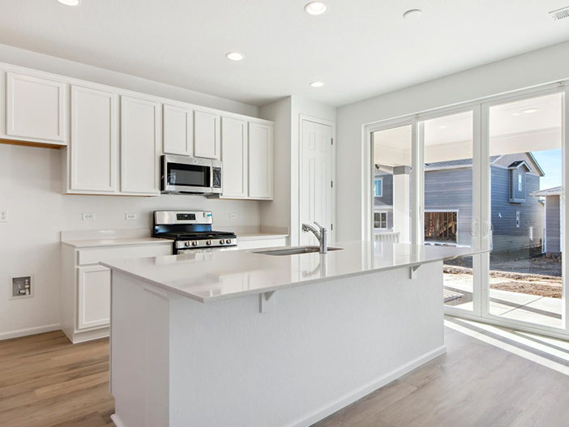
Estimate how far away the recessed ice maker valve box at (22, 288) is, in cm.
334.2
